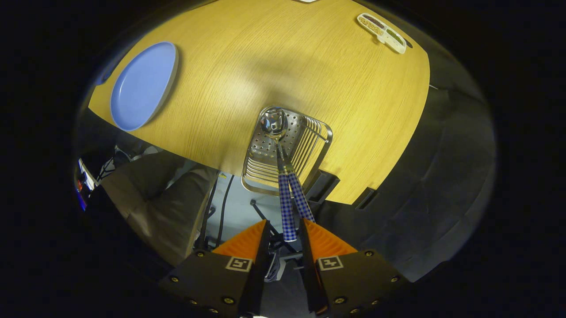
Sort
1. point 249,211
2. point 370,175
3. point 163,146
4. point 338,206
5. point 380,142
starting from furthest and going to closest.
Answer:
point 249,211, point 338,206, point 370,175, point 380,142, point 163,146

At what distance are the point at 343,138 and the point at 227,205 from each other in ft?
3.73

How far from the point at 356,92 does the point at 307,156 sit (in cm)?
17.2

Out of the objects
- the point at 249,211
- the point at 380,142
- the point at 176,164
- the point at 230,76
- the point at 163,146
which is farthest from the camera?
the point at 249,211

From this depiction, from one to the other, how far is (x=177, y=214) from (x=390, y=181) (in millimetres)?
879

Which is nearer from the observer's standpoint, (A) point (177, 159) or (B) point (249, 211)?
(A) point (177, 159)

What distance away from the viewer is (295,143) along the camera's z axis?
25.1cm

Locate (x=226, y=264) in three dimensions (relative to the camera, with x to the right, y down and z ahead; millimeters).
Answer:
(-34, 66, 58)

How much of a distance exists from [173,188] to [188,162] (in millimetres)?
252

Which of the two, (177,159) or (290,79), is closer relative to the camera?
(290,79)

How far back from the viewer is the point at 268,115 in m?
0.21

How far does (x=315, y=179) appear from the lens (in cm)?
29.2

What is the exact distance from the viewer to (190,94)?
0.575 ft

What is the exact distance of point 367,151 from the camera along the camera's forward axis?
28.5 cm

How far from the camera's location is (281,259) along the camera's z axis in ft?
1.49

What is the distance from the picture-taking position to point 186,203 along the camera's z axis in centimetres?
42.7

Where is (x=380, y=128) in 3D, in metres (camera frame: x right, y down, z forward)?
(0.204, -0.091, 0.258)

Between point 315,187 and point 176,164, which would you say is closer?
point 315,187

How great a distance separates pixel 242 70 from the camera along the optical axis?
0.17m

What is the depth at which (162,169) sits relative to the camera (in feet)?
1.44

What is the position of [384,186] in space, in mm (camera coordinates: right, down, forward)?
(477, 121, 575)

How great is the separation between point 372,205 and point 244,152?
0.69 metres
